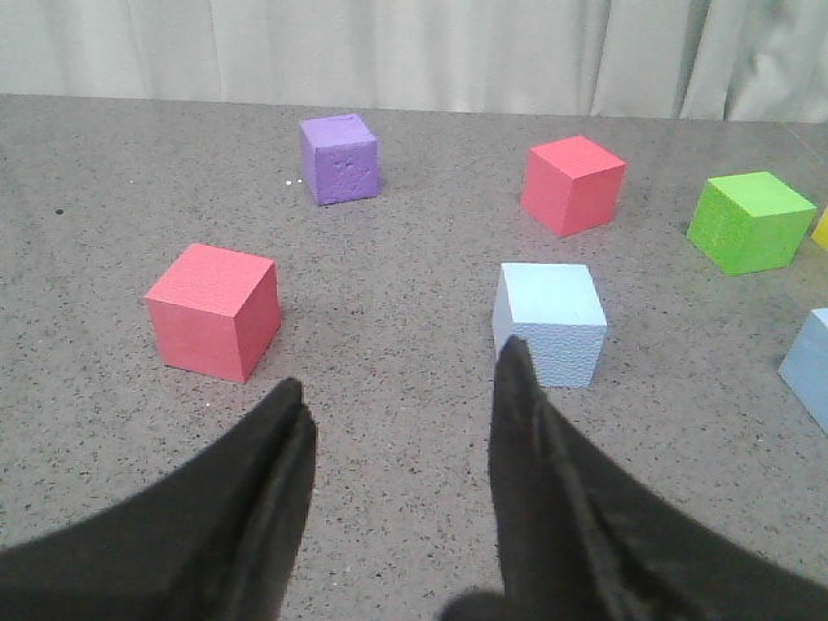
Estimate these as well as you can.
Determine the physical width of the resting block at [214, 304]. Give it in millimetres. 95 mm.
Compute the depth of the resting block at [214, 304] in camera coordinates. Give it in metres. 0.39 m.
